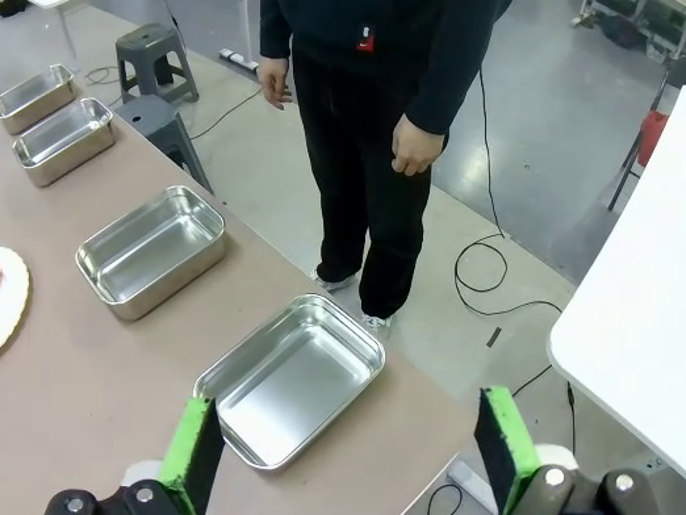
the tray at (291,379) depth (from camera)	0.52 m
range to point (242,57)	2.63 m
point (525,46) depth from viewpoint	2.93 m
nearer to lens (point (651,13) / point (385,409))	point (385,409)
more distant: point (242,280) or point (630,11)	point (630,11)
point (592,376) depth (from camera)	0.54 m
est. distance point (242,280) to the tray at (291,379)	0.15 m
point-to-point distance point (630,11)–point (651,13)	0.22 m
